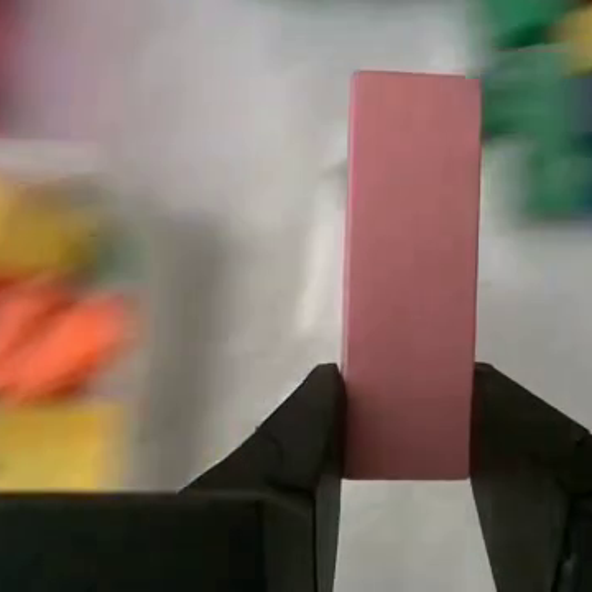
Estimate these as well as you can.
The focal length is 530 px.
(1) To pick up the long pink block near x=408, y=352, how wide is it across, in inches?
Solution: 0.8 in.
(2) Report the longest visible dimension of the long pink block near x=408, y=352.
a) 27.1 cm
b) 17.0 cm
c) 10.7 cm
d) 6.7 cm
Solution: d)
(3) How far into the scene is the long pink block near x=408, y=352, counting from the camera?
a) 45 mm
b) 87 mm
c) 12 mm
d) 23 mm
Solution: b)
